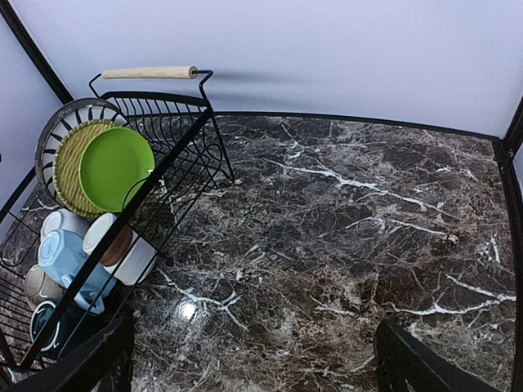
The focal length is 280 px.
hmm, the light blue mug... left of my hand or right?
Left

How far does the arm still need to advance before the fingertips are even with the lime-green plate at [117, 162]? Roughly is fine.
Around 37cm

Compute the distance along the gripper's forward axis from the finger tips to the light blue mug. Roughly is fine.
Around 17cm

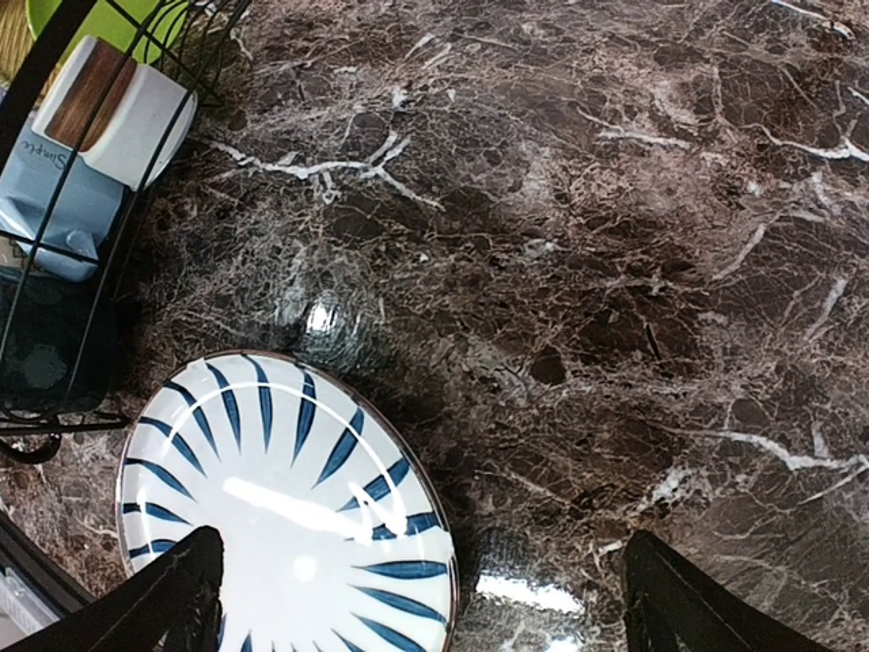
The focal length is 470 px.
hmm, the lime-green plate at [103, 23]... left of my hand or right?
Left

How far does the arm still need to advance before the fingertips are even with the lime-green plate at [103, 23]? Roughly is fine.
Around 28cm

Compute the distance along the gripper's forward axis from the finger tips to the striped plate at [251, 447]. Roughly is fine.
Around 10cm

